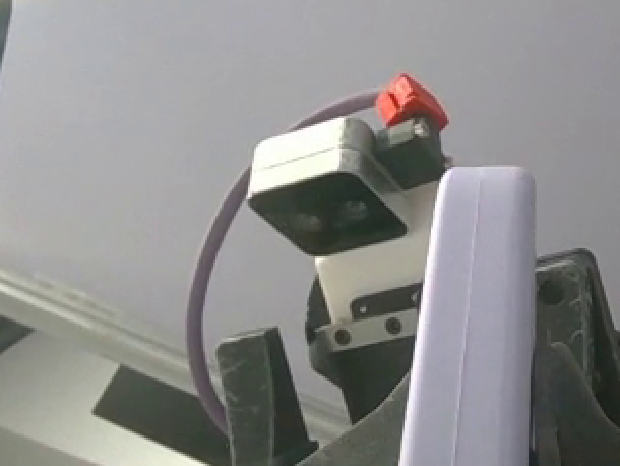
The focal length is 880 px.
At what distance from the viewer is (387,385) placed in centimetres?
30.3

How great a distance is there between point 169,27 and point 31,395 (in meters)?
3.163

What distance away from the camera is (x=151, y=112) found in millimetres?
868

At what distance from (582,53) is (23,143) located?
1.762 ft

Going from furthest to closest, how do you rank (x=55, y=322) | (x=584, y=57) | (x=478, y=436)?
1. (x=55, y=322)
2. (x=584, y=57)
3. (x=478, y=436)

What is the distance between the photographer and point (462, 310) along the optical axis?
0.310 ft

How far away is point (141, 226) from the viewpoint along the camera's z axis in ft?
3.011

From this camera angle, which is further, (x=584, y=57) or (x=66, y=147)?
(x=66, y=147)

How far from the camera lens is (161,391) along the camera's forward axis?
41.59 inches

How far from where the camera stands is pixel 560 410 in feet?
0.334

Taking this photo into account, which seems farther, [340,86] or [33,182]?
[33,182]

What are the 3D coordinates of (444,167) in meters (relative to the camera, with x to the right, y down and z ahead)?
(0.045, -0.022, 0.292)

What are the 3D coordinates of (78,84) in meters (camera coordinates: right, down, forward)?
(-0.202, -0.135, 0.884)

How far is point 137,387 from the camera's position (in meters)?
1.068

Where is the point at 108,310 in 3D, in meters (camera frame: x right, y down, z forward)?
(-0.194, 0.079, 0.967)

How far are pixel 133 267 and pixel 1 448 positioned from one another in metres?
2.948

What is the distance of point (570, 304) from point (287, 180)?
9.5cm

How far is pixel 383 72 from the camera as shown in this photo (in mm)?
774

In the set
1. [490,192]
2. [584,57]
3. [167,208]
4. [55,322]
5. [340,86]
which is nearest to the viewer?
[490,192]

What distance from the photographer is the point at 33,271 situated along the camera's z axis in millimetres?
980

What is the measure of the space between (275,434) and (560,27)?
0.518 meters

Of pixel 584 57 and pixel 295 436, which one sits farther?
pixel 584 57
